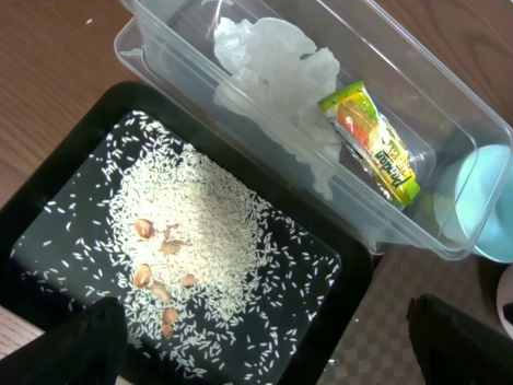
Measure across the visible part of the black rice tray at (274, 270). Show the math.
Actual span ≈ 28.6 cm
Edge pixels: (37, 171), (324, 365)
Span in the image = √((324 − 37)² + (365 − 171)²) = 346 px
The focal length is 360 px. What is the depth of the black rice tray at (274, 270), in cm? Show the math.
Distance = focal length × actual span / span in the image = 360 × 28.6 / 346 = 29.8 cm
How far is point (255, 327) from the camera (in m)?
0.318
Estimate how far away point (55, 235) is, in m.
0.283
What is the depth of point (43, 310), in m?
0.269
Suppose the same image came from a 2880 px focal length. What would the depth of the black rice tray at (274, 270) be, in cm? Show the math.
Distance = focal length × actual span / span in the image = 2880 × 28.6 / 346 = 238.1 cm
